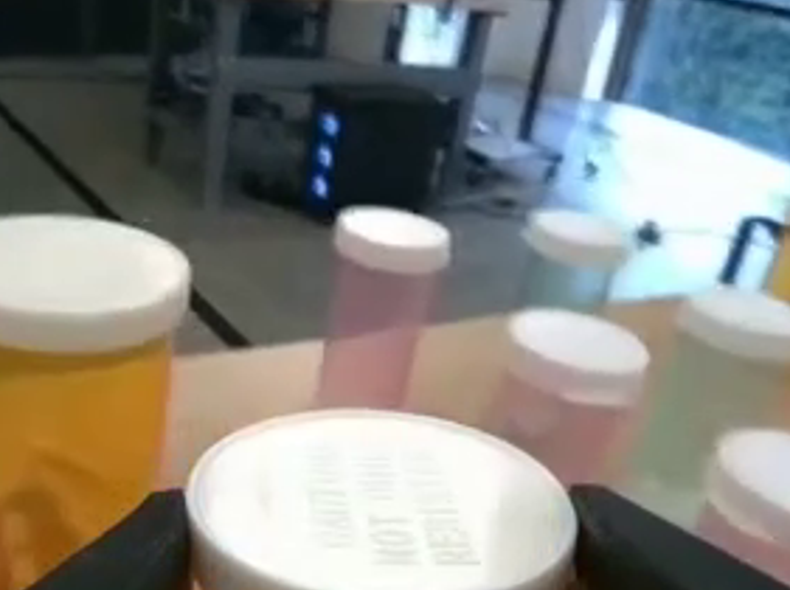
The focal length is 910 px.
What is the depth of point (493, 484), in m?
0.106
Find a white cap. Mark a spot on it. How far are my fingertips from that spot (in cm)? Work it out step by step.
Where the fingertips would meet: pixel (372, 535), depth ≈ 11.0 cm
White cap: pixel (380, 538), depth ≈ 9.6 cm
Ahead = object depth - fingertip depth = 9.6 - 11.0 = -1.4 cm
Right of the fingertips ≈ 0.0 cm
Down from the fingertips ≈ -0.2 cm
Distance = sqrt(ahead^2 + right^2 + down^2) = sqrt((-1.4)^2 + 0.0^2 + (-0.2)^2) = 1.4 cm
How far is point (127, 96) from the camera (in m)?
4.338
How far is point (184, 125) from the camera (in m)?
3.512
